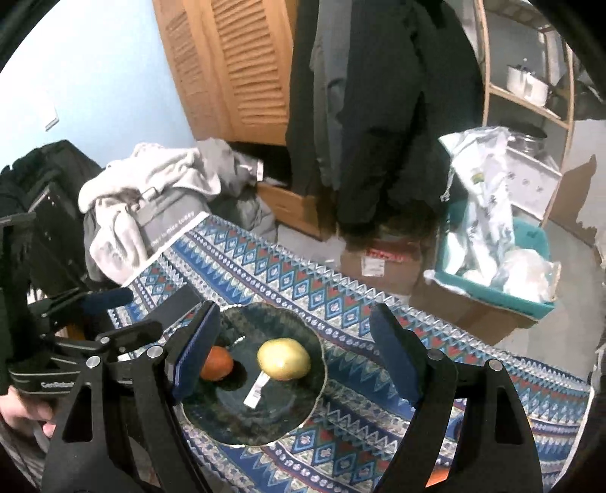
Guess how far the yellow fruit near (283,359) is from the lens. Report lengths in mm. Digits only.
298
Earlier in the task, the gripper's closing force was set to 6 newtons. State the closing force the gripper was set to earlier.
6 newtons
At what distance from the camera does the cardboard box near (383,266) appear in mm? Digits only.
703
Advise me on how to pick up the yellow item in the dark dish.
Grip gently around its sides.
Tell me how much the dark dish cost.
Can't tell from the photo.
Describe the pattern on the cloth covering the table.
It has rows of diamonds, zigzags and other geometric shapes in bands.
